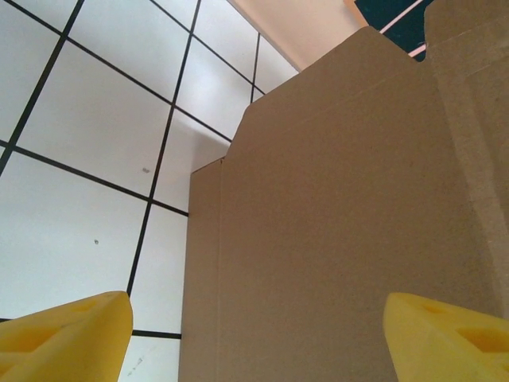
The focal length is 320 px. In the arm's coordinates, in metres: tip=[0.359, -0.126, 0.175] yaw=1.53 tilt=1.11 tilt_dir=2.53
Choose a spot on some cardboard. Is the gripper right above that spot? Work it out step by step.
Cardboard: at (336, 204)
Spot straight below the gripper: (63, 314)
Offset right in the image ≈ 0.077 m
Offset up in the image ≈ 0.056 m
Image right, in the arm's axes = (cos(yaw), sin(yaw)) = (cos(1.53), sin(1.53)) = (0.041, 0.999)
Image up, in the arm's axes = (-sin(yaw), cos(yaw)) = (-0.999, 0.041)
Move = offset right × image right + offset up × image up = 0.077 × (0.041, 0.999) + 0.056 × (-0.999, 0.041) = (-0.053, 0.079) m
Target = tip + move = (0.359, -0.126) + (-0.053, 0.079) = (0.306, -0.047) m
Length of the move = √((-0.053)² + 0.079²) = 0.095 m
Lined up (within 0.02 m)? 0.095 ≥ 0.02, so no
